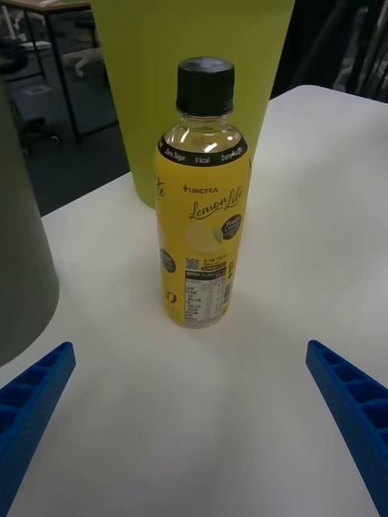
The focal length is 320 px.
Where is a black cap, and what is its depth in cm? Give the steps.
Position in the image: (200, 86)
Edges: (204, 116), (206, 57)
Apparent span = sqrt((206 - 204)^2 + (116 - 57)^2) = 59 px
Actual span: about 3.0 cm
Distance = focal length * actual span / apparent span = 320 * 3.0 / 59 = 16.3 cm
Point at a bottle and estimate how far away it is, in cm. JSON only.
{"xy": [202, 176], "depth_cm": 17.7}
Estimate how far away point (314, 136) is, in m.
0.57
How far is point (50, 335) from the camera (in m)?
0.28
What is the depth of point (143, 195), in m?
0.41
